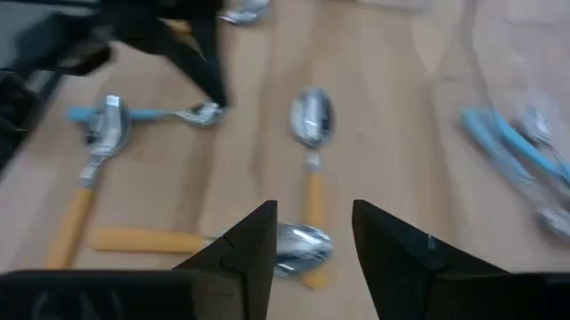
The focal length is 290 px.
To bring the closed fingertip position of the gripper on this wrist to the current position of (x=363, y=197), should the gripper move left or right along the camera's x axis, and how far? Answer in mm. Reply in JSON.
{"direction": "right", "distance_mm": 56}

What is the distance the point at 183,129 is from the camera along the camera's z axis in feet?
0.947

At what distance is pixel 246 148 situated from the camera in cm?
27.8

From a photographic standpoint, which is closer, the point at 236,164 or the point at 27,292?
the point at 27,292

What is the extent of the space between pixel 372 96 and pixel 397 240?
271 millimetres

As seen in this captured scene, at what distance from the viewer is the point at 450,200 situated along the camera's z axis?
25.5 cm

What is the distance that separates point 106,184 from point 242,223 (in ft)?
0.753

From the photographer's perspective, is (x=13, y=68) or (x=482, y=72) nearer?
(x=13, y=68)

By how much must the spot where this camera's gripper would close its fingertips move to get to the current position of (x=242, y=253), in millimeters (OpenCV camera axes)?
(-21, 3, -45)

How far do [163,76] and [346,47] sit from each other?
0.734 ft

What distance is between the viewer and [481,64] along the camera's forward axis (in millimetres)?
350

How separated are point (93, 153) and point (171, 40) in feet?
0.515

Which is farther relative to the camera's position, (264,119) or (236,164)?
(264,119)

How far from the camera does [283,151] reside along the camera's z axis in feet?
0.911

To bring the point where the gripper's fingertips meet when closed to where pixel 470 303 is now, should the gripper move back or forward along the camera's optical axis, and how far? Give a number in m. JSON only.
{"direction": "back", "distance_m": 0.062}

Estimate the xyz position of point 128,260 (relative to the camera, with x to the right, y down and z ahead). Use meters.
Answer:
(-0.125, 0.079, 0.223)

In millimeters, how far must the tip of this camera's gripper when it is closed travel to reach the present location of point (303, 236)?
114

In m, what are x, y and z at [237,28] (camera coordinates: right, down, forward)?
(-0.067, -0.173, 0.375)

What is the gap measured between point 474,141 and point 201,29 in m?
0.273

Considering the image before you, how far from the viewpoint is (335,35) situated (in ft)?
1.220

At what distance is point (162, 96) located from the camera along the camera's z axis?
12.24 inches

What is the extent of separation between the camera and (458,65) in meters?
0.348

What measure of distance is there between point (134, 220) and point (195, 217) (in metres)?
0.051

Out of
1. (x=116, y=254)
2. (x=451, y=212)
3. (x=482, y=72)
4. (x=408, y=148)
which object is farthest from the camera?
(x=482, y=72)

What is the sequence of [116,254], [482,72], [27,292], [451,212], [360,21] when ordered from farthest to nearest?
[360,21], [482,72], [451,212], [116,254], [27,292]

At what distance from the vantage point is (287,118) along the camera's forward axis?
0.982ft

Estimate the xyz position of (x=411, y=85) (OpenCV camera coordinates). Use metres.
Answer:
(0.141, -0.085, 0.328)
